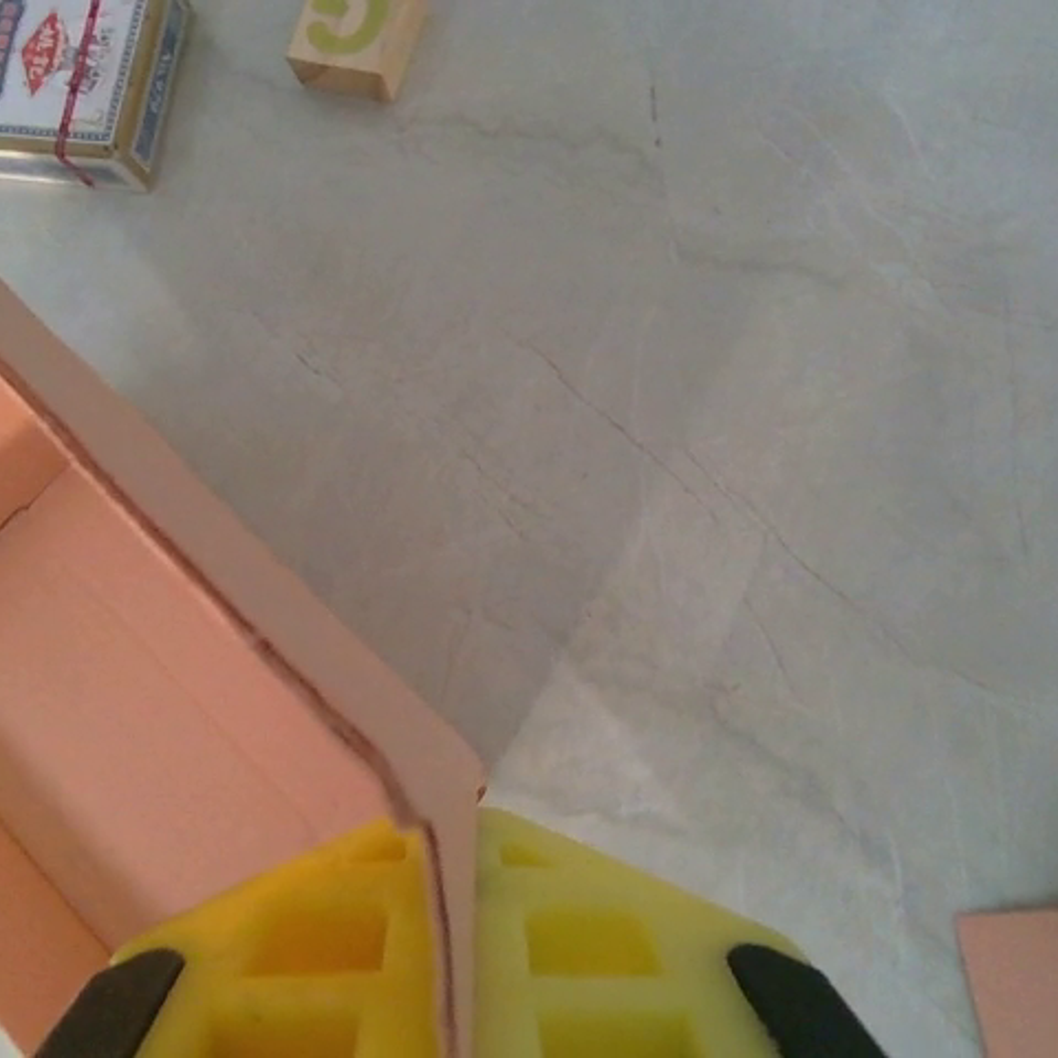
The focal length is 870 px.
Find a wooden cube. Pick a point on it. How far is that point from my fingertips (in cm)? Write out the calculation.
Where the fingertips would meet: at (453, 858), depth ≈ 9.3 cm
Wooden cube: at (353, 45), depth ≈ 23.2 cm
Ahead = object depth − fingertip depth = 23.2 − 9.3 = 13.9 cm
Right of the fingertips ≈ -2.5 cm
Down from the fingertips ≈ -16.6 cm
Distance = √(ahead² + right² + down²) = √(13.9² + (-2.5)² + (-16.6)²) = 21.8 cm
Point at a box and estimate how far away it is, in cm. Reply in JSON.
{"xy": [25, 89], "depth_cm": 24.4}
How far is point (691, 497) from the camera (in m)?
0.214
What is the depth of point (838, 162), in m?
0.218
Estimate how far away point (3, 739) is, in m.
0.236
